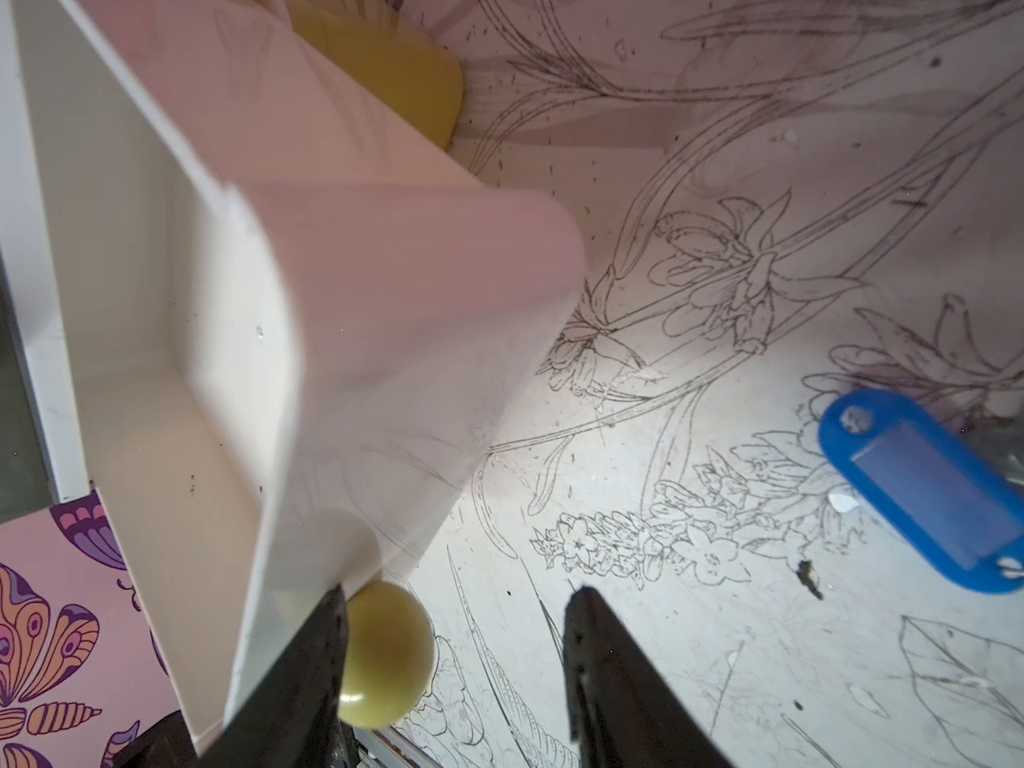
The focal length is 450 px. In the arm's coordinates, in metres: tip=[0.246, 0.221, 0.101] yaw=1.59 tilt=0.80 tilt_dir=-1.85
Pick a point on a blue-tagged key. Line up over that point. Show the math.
Blue-tagged key: at (923, 478)
Spot straight below the gripper: (650, 462)
Error right in the picture ≈ 0.065 m
Error up in the picture ≈ 0.022 m (measured parallel to the ground, though from here the point appears below the landing spot)
Picture right, in the arm's axes = (cos(yaw), sin(yaw)) = (cos(1.59), sin(1.59)) = (-0.019, 1.000)
Picture up, in the arm's axes = (-sin(yaw), cos(yaw)) = (-1.000, -0.019)
Move = error right × picture right + error up × picture up = 0.065 × (-0.019, 1.000) + 0.022 × (-1.000, -0.019) = (-0.023, 0.065) m
Target = tip + move = (0.246, 0.221) + (-0.023, 0.065) = (0.223, 0.286) m
Length of the move = √((-0.023)² + 0.065²) = 0.069 m
Lined up before moving (within 0.02 m)? 0.069 ≥ 0.02, so no
